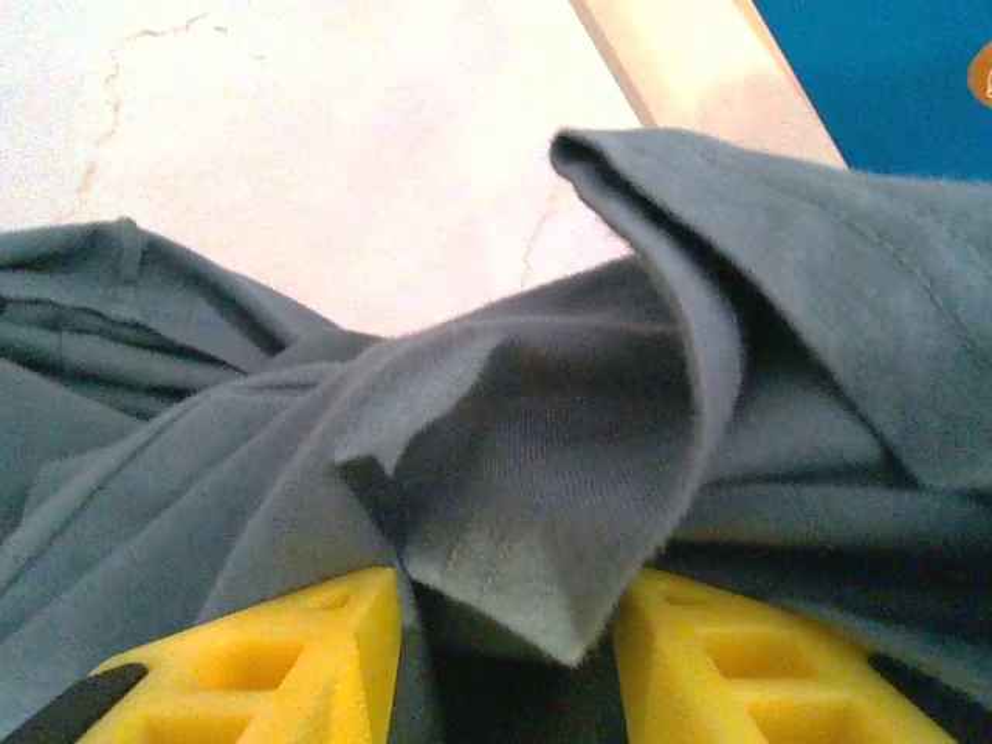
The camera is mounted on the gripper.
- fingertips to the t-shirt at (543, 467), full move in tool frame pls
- Right 0.5 centimeters, up 2.5 centimeters and back 0.1 centimeters.
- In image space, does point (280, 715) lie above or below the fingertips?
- Below.
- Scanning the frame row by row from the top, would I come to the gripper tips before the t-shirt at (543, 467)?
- No.
